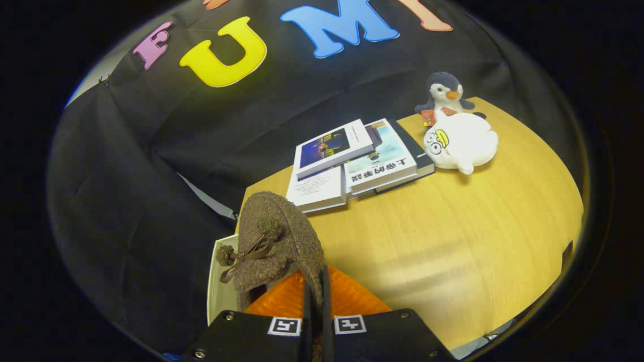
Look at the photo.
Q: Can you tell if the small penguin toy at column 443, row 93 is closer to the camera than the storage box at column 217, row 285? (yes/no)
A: No.
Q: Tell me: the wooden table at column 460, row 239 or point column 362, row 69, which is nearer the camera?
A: The wooden table at column 460, row 239.
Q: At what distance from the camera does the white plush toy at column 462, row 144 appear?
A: 314 mm.
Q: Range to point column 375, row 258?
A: 335 mm.
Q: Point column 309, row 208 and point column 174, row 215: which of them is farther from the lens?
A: Point column 174, row 215.
